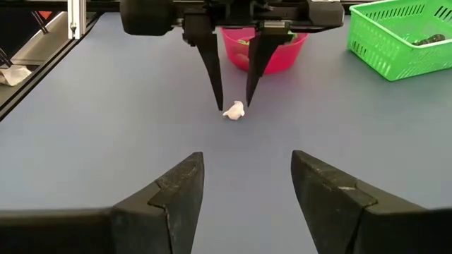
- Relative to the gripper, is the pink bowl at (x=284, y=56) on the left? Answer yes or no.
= No.
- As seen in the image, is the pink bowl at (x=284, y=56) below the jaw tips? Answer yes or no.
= No.
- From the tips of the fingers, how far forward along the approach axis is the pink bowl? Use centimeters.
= 20.3
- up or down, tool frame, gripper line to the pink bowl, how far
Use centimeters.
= up 3.7
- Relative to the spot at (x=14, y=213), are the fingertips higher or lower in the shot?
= Higher.
